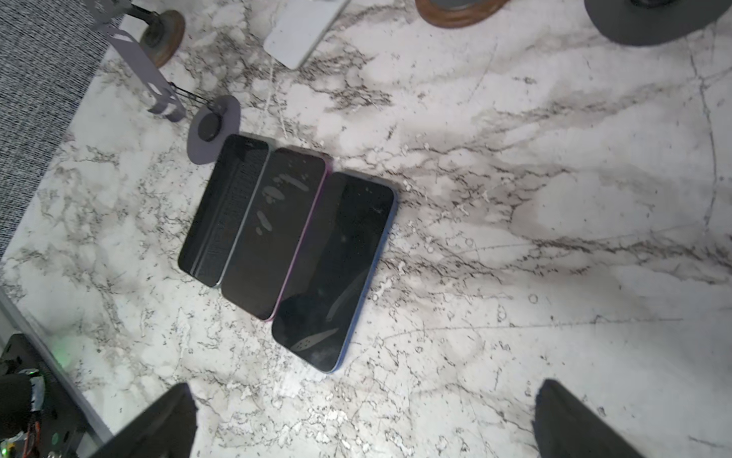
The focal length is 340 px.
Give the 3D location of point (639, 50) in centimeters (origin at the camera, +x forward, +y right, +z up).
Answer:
(23.4, 19.1, 11.7)

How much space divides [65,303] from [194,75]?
321 mm

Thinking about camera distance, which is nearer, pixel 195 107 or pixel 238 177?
pixel 238 177

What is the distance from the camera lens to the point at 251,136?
36.5 cm

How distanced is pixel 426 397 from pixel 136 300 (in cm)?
33.0

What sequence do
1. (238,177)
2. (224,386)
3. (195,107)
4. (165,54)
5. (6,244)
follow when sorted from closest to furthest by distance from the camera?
(224,386) < (238,177) < (195,107) < (165,54) < (6,244)

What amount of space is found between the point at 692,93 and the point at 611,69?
48 millimetres

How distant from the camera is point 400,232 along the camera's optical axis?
27.3 centimetres

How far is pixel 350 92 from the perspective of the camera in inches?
12.82

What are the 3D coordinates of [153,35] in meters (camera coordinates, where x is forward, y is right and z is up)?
(0.469, -0.307, 0.263)

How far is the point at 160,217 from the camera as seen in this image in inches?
15.47

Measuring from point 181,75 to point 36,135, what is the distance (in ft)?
1.110

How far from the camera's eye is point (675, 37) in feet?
0.744

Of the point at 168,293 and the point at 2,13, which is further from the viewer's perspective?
the point at 2,13

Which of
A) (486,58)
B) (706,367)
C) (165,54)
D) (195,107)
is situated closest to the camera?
(706,367)

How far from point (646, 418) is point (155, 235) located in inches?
17.90

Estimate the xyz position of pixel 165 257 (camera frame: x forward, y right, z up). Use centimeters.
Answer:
(37.5, -22.4, -2.9)

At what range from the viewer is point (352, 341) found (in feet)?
0.880

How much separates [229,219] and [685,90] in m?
0.371

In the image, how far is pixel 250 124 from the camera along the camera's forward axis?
1.214ft

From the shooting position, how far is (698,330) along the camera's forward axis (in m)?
0.194

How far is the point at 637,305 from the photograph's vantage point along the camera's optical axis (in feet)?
0.677

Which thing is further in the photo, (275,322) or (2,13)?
(2,13)
